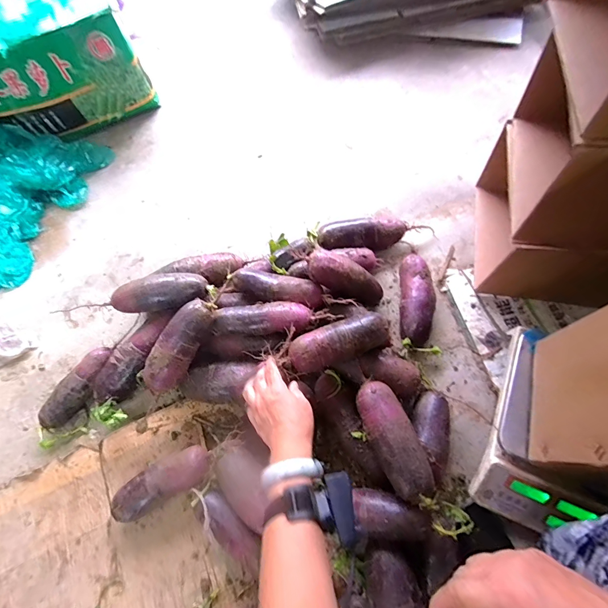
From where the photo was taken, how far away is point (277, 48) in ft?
3.983

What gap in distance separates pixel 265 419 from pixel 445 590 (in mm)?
262

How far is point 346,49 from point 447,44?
1.010 ft

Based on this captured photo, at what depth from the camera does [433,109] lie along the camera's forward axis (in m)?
1.038

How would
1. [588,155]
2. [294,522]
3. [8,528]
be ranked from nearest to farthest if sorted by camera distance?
1. [294,522]
2. [588,155]
3. [8,528]

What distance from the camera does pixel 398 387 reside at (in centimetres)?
61.4

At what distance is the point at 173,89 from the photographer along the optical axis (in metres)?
1.131

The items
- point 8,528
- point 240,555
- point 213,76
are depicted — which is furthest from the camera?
point 213,76

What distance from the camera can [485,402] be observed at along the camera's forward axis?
2.143 ft

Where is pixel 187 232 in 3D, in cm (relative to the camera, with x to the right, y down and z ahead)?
(-30.8, -18.9, 89.6)

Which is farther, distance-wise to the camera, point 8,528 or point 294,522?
point 8,528

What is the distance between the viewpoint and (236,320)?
0.641 metres

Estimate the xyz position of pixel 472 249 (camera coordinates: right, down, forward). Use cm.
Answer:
(39.4, -12.8, 78.9)

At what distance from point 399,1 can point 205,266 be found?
1010 mm

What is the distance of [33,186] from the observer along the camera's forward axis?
0.939 m

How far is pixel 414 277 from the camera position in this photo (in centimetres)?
71.1

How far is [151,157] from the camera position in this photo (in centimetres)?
101.8

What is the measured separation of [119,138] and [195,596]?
119.1 centimetres

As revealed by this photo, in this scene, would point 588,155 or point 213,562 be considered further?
point 213,562

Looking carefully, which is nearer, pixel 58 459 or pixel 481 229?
pixel 58 459

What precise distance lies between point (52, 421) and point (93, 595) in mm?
322

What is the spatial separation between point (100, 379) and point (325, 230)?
571 mm

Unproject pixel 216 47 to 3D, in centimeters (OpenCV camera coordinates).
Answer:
(-32.6, -95.4, 126.8)
